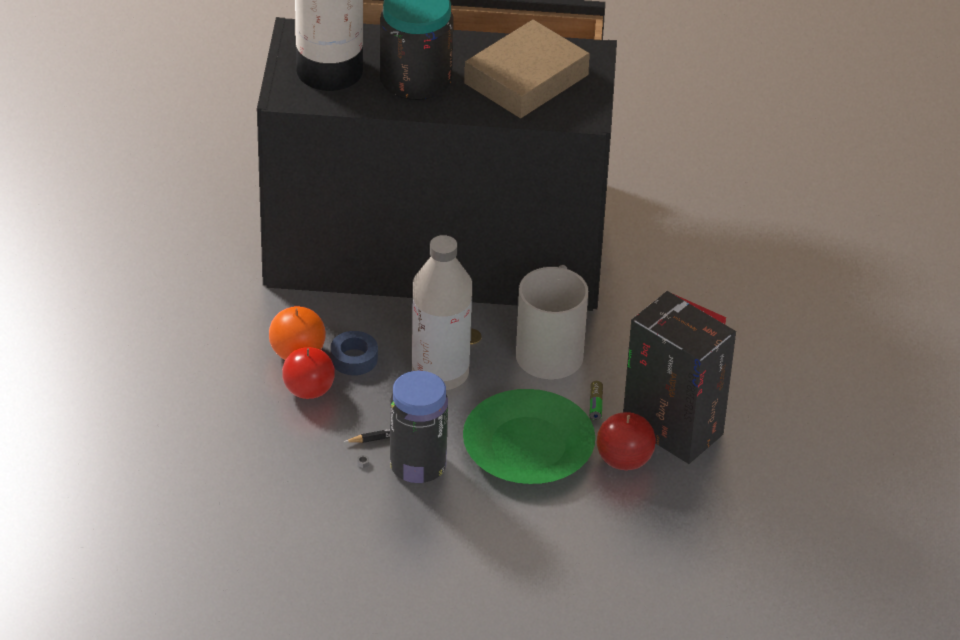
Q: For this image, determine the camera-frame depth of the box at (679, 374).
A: 3.12 meters.
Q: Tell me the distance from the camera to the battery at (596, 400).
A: 3.24 meters.
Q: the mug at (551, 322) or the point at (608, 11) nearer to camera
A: The mug at (551, 322).
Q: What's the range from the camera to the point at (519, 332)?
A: 3.27 meters.
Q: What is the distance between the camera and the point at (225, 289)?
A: 3.38 meters.
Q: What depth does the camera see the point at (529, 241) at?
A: 3.30 meters.
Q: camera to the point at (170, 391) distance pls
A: 3.25 meters.
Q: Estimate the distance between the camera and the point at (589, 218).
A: 3.27 meters.
